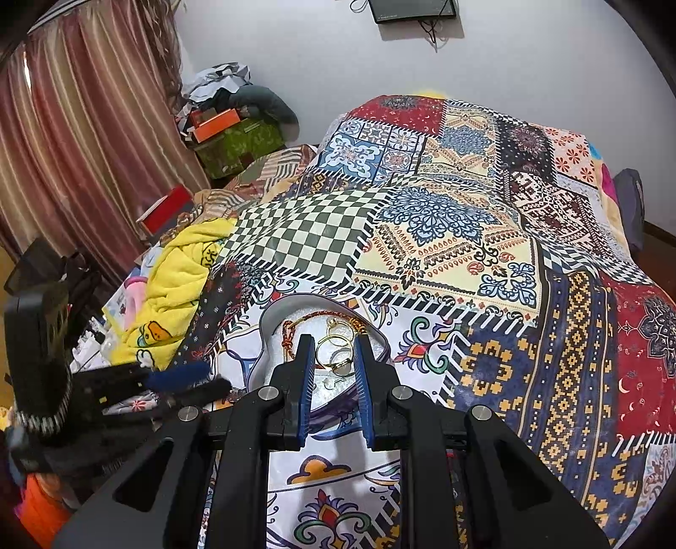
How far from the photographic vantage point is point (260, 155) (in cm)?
147.5

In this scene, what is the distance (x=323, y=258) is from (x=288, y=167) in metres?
0.844

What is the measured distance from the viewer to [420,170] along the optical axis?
471 millimetres

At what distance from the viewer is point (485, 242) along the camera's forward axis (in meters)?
0.210

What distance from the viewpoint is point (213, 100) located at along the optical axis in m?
1.166

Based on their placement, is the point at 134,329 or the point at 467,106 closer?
the point at 134,329

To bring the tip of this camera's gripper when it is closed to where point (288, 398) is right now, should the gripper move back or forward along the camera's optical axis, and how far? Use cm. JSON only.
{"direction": "back", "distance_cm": 5.1}

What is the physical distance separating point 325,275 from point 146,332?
1.234ft

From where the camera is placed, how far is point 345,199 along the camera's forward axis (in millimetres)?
304

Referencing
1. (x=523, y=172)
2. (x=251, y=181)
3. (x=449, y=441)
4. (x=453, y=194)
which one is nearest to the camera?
(x=449, y=441)

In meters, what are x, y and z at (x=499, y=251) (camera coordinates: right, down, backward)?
(0.156, -0.025, -0.203)

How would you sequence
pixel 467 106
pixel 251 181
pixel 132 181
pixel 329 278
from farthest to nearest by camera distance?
pixel 132 181 → pixel 251 181 → pixel 467 106 → pixel 329 278

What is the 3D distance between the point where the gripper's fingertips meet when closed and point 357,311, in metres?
0.099

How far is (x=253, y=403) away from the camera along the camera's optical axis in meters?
0.072

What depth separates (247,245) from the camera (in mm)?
308

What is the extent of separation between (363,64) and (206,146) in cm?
106.1

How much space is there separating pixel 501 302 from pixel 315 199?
24.7 cm

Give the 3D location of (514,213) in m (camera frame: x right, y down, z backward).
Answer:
(0.258, -0.092, -0.289)

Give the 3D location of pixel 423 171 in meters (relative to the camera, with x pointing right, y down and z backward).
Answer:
(0.186, -0.216, -0.466)

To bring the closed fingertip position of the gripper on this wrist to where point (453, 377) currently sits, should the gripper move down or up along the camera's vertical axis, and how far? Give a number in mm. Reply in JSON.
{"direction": "down", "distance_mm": 36}

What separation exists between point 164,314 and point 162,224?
82.2cm

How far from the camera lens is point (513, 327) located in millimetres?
157

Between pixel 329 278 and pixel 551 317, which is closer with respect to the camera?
pixel 551 317

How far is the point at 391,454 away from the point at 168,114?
2062mm

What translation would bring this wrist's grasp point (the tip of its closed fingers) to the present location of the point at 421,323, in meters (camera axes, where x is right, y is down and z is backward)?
(0.071, -0.001, -0.068)

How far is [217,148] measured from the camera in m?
1.358

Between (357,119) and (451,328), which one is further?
(357,119)
